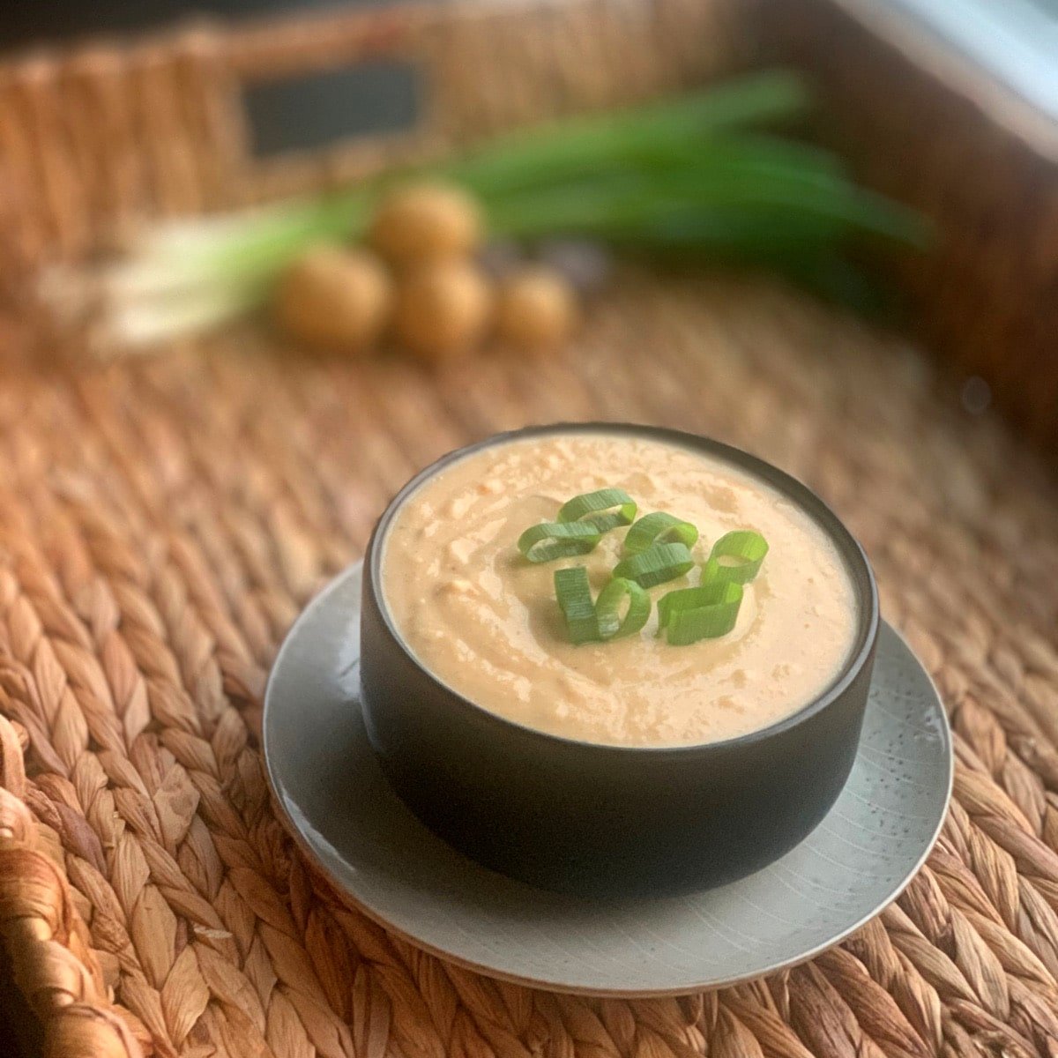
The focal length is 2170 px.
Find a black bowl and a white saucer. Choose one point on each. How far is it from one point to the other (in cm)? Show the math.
Black bowl: pixel (605, 783), depth ≈ 47.4 cm
White saucer: pixel (576, 927), depth ≈ 49.0 cm
Difference across the image ≈ 3.5 cm
Depth difference = 49.0 - 47.4 = 1.6 cm
Total distance = √(difference across the image² + depth difference²) = √(3.5² + 1.6²) = 3.8 cm
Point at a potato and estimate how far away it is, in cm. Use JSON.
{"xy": [334, 298], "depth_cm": 77.3}
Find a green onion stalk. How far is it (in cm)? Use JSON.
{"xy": [535, 197], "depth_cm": 83.6}
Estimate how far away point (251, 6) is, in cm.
108.7
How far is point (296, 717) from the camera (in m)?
0.542
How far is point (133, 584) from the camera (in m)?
0.634
